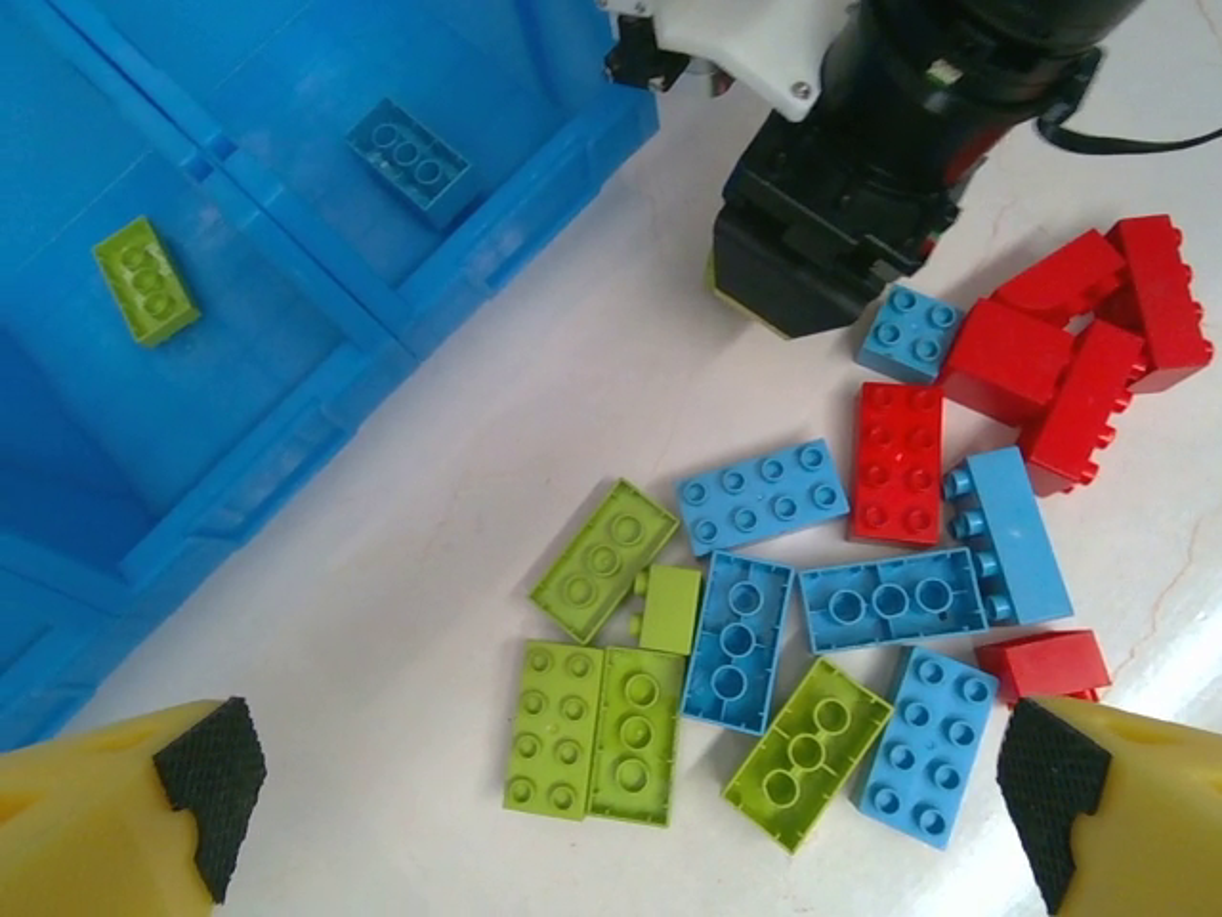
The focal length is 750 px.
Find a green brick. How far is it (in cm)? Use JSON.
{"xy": [829, 725], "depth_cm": 27.6}
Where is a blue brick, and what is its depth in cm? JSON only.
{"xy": [913, 784], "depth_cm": 26.6}
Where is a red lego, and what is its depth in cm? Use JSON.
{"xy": [898, 501], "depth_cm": 29.1}
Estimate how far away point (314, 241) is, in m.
0.268
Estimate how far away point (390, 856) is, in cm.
30.2
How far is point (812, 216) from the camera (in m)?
0.221
